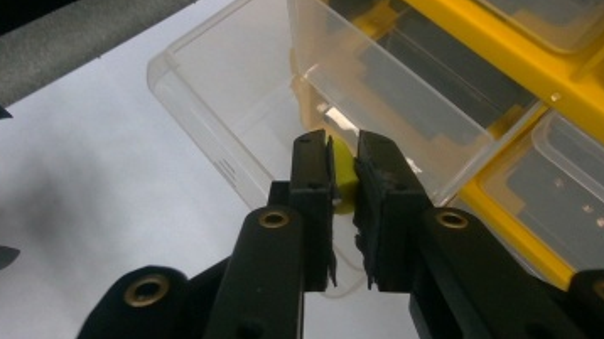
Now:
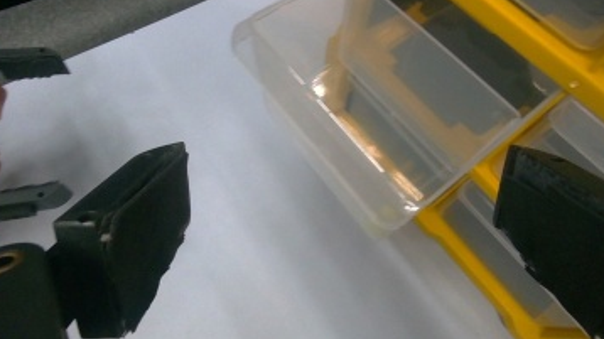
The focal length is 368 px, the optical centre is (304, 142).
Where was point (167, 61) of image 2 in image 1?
[137, 84]
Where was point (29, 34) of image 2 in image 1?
[24, 60]
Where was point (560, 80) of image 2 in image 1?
[540, 92]
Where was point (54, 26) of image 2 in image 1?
[47, 49]
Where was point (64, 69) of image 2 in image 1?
[6, 113]
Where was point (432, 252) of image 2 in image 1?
hidden
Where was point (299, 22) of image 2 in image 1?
[235, 43]
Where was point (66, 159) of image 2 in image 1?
[37, 199]
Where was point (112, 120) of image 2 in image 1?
[82, 153]
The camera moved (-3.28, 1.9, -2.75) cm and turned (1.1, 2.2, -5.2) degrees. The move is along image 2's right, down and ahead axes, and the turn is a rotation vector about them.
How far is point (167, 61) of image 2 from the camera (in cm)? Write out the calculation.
Same point in image 1: (137, 84)
Lens distortion: small
Corrected for the turn = (137, 84) rotated by (-1.1, -2.2, 5.2) degrees = (126, 74)
Disparity in x = 126 - 167 = -41 px
Pixels from centre = 126 - 304 = -178 px
Depth = (focal length · move right - pixels from centre · move ahead) / disparity = (368 · (-3.28) - (-178) · (-2.75)) / (-41) = (-1207.04 - 489.5) / (-41) = -1696.54 / (-41) = 41.4 cm
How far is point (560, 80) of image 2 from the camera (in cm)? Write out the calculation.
Same point in image 1: (540, 92)
Lens distortion: small
Corrected for the turn = (540, 92) rotated by (-1.1, -2.2, 5.2) degrees = (523, 121)
Disparity in y = 121 - 80 = 41 px
Pixels from centre = 121 - 142 = -21 px
Depth = (focal length · move down - pixels from centre · move ahead) / disparity = (368 · 1.9 - (-21) · (-2.75)) / 41 = (699.2 - 57.75) / 41 = 641.45 / 41 = 15.6 cm
